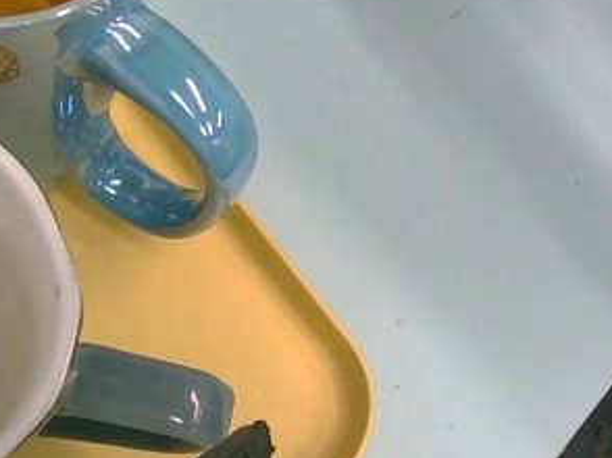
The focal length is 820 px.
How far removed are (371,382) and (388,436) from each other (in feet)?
0.085

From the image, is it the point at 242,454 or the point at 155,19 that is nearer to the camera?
the point at 242,454

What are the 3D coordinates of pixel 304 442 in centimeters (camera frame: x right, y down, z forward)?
(-0.1, 7.2, 27.4)

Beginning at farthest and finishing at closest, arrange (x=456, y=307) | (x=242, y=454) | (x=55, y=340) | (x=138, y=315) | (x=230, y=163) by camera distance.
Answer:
1. (x=456, y=307)
2. (x=138, y=315)
3. (x=230, y=163)
4. (x=55, y=340)
5. (x=242, y=454)

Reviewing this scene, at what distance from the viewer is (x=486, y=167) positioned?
0.341m

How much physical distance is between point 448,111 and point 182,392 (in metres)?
0.209

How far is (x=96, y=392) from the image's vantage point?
0.164 metres

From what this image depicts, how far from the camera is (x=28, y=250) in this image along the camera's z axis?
16.1cm

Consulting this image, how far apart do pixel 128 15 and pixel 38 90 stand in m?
0.027

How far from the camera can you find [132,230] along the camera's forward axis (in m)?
0.279

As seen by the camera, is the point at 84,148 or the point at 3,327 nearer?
the point at 3,327

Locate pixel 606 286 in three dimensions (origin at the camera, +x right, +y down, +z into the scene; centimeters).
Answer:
(13.3, 2.5, 34.6)

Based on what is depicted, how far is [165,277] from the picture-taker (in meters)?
0.277

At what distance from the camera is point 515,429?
30.8 cm

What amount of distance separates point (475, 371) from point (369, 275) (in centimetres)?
5.7

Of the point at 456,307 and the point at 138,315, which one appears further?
the point at 456,307

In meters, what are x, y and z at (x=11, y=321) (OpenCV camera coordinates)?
(-0.058, 0.019, 0.172)

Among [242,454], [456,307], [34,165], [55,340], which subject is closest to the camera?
[242,454]

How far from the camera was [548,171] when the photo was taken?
352mm

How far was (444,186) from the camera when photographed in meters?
0.331

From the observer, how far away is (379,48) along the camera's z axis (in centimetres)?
34.0

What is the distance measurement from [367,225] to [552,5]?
6.08 inches

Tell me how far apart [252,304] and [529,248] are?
0.125 meters
